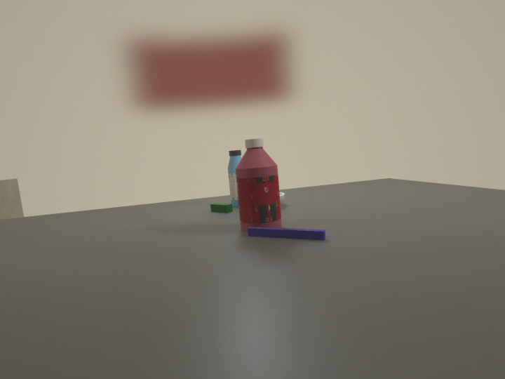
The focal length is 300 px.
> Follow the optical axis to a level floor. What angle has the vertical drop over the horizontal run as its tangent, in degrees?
7
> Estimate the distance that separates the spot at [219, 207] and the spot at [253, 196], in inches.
9
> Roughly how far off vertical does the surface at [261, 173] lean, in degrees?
0
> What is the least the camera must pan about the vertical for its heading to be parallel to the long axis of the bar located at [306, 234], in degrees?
63
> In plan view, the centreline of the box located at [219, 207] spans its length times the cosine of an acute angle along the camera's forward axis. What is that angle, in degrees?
51
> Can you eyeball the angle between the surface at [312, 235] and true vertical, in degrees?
0
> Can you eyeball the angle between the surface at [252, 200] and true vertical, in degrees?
0
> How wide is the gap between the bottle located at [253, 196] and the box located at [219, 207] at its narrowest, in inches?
5
